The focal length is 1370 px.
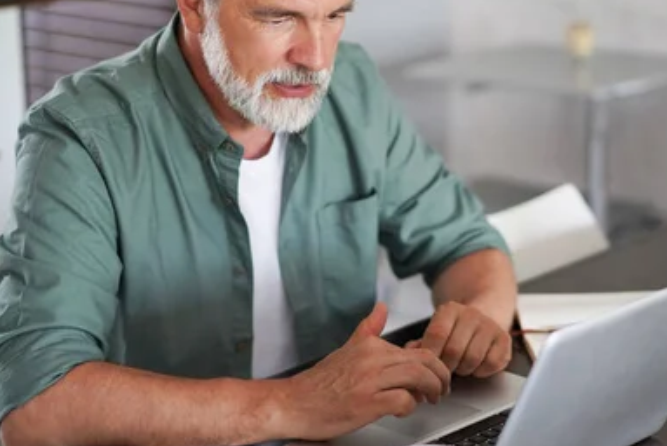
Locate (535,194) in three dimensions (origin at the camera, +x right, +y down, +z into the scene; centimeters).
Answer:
(60, -9, 406)

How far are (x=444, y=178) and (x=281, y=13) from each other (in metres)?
0.45

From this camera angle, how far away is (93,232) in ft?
5.01

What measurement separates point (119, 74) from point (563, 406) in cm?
76

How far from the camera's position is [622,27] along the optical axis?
3831mm

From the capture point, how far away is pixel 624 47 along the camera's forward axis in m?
3.85

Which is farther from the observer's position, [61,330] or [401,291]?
[401,291]

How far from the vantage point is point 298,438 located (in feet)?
4.28

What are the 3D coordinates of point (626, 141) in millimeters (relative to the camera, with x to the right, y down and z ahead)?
(847, -234, 3935)

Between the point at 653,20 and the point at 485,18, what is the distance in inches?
23.2

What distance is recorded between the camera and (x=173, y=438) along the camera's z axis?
1.30 metres

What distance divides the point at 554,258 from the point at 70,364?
984 mm

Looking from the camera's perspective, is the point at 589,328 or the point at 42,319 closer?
the point at 589,328

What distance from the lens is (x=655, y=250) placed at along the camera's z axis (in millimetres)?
1938

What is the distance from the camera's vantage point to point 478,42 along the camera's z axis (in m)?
4.21

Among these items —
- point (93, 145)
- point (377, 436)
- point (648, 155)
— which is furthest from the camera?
point (648, 155)

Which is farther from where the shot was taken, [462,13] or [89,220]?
[462,13]

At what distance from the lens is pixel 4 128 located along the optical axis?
3106mm

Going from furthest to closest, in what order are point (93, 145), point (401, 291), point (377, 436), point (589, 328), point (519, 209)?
point (401, 291) → point (519, 209) → point (93, 145) → point (377, 436) → point (589, 328)

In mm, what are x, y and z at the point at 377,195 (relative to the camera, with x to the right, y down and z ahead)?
(58, -36, 1815)

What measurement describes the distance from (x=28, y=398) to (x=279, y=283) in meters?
0.46

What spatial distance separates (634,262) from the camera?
1884 mm

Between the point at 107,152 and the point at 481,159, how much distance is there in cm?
281
